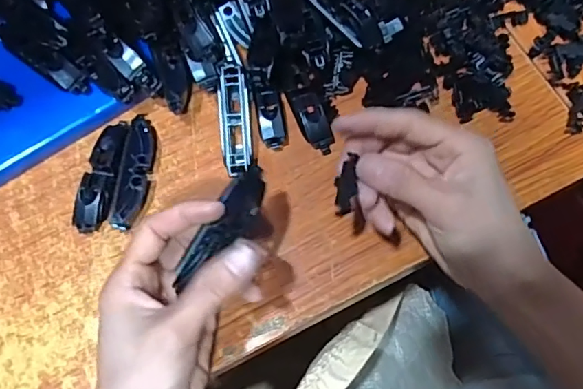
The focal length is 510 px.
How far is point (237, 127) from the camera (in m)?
0.346
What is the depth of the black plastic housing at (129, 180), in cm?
34.9
